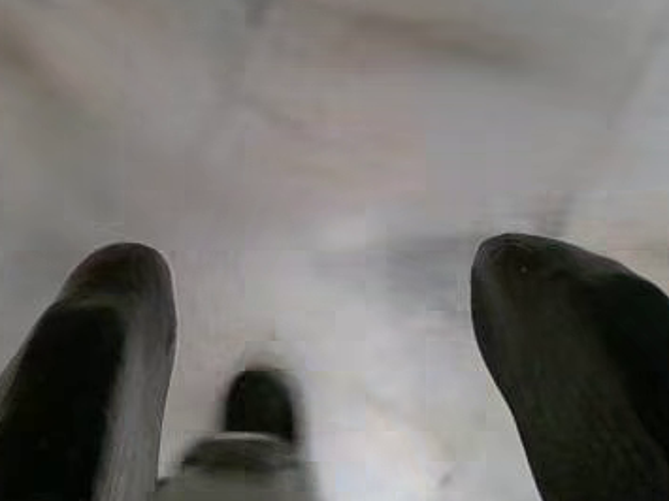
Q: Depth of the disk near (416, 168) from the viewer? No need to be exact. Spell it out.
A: disk not found
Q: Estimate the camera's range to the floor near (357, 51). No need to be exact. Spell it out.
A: twenty-seven inches
